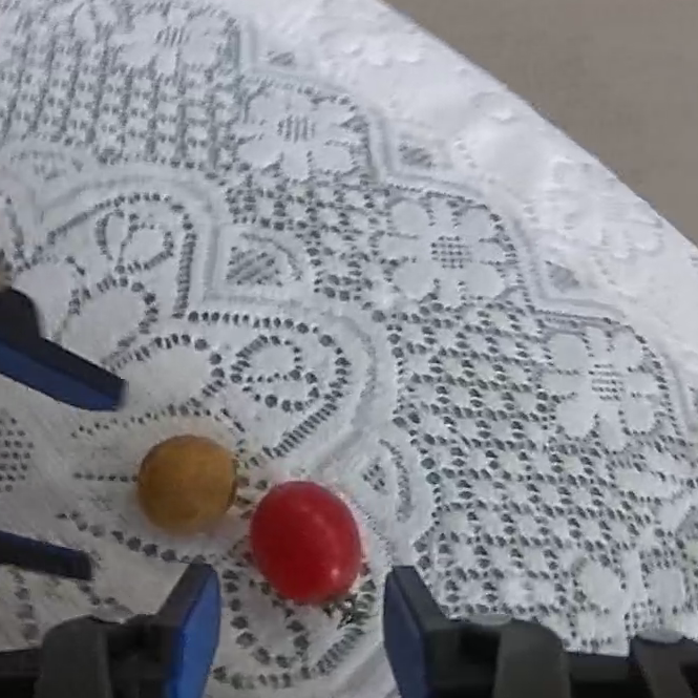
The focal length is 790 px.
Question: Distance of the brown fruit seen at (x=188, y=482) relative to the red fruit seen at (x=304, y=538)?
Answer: 0.032 m.

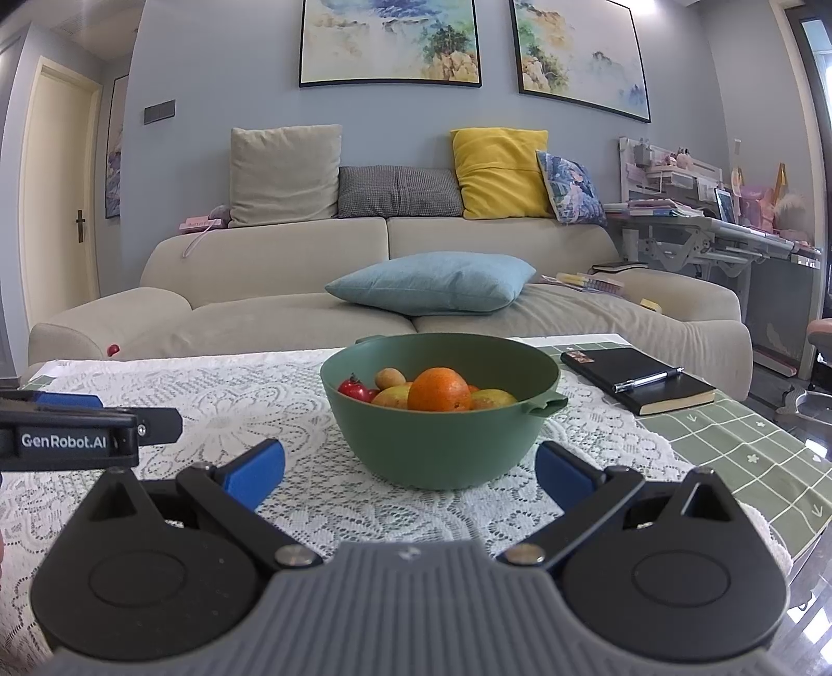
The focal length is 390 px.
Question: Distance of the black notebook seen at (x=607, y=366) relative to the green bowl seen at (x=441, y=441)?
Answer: 0.365 m.

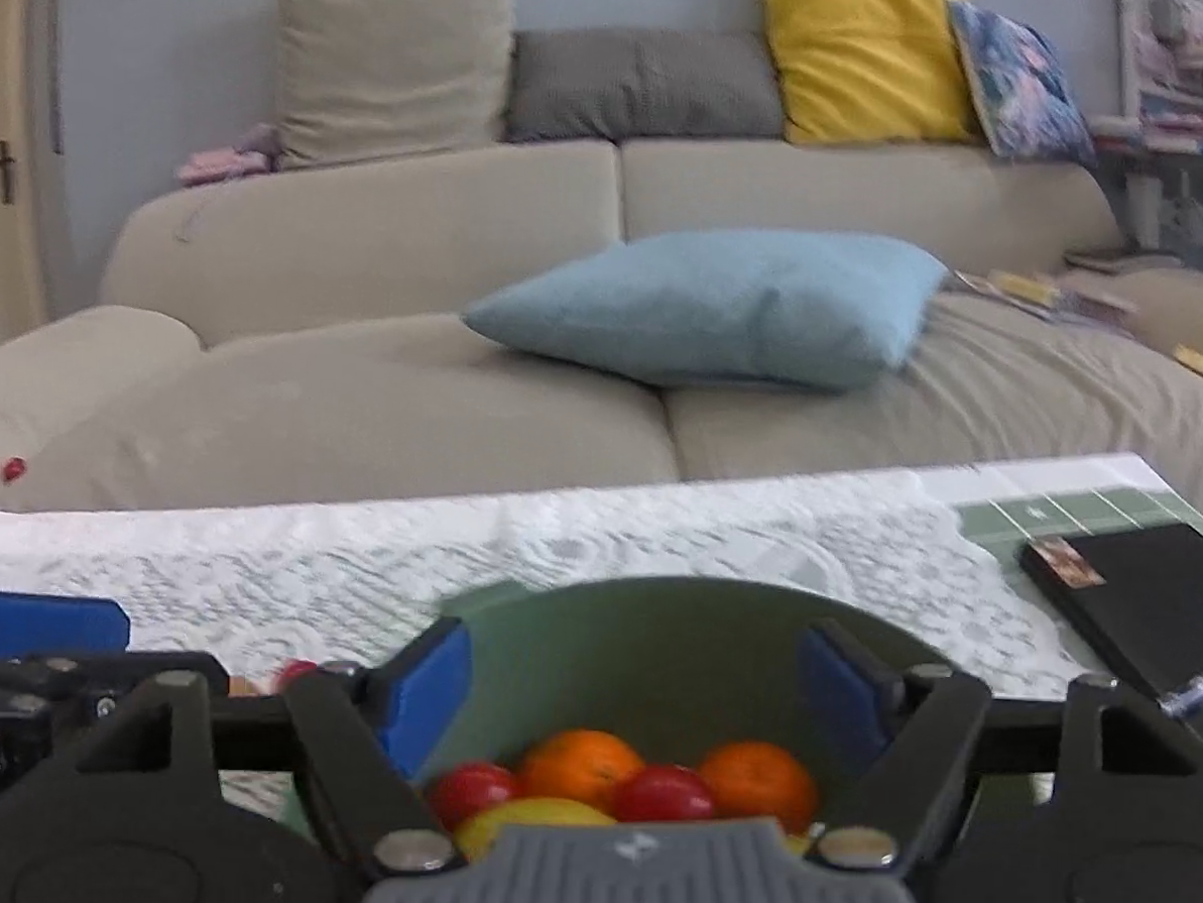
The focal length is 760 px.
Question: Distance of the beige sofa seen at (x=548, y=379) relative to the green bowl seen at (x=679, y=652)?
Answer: 0.519 m.

